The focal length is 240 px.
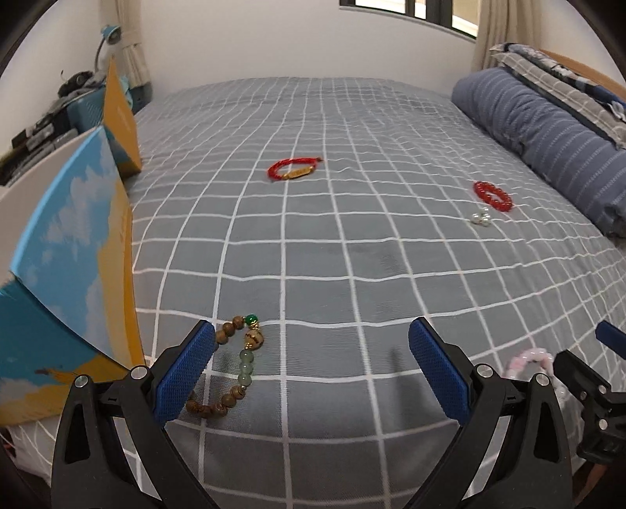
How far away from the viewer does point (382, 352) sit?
0.136 metres

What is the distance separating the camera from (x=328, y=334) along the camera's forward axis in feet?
0.477

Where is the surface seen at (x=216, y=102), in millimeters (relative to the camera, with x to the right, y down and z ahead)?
(-353, -579, 714)

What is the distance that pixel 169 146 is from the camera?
43.4 cm

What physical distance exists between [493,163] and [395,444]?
1.933 ft

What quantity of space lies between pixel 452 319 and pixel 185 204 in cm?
27.9

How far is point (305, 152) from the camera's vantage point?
1.157 feet

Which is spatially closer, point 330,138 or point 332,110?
point 330,138

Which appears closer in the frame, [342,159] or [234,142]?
[342,159]

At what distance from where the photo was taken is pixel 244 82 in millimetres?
823

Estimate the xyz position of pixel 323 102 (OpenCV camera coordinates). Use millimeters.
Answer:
(41, -506, 673)

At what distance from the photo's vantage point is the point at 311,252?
192 millimetres

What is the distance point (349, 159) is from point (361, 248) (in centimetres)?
19.7

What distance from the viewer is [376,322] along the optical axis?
15.1 cm

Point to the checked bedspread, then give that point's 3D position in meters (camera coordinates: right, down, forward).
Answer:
(352,274), at (0.031, 0.013, 0.177)

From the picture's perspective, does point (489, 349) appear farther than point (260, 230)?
No

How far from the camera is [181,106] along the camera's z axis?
0.729m

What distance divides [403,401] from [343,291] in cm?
8.6
